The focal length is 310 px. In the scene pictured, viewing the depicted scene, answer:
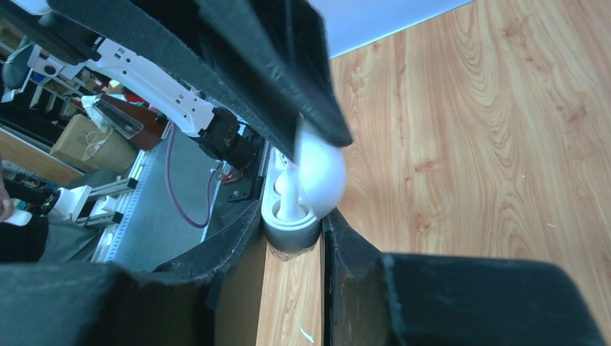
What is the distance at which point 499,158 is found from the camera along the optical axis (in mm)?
396

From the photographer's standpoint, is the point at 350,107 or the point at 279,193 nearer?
the point at 279,193

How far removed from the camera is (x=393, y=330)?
2.9 cm

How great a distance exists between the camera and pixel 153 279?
4.3 cm

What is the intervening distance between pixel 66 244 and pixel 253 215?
3.387 ft

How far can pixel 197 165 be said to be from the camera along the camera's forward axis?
31.31 inches

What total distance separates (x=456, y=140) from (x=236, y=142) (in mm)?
396

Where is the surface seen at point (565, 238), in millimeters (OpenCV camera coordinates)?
(276, 70, 320)

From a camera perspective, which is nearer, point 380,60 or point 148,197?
point 380,60

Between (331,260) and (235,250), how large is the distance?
0.089 ft

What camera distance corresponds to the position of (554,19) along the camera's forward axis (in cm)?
44.7

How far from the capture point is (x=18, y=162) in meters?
3.399

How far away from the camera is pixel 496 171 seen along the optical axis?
391 millimetres

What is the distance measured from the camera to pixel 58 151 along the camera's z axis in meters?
3.451

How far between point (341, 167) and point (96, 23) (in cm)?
11.1

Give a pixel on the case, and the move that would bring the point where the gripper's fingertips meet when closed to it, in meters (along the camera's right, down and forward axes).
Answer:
[292,241], offset (0.002, 0.009, -0.032)

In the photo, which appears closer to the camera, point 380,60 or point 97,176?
point 380,60

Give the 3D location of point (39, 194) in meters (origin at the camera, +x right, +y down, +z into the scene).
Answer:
(-0.852, 0.077, 0.993)
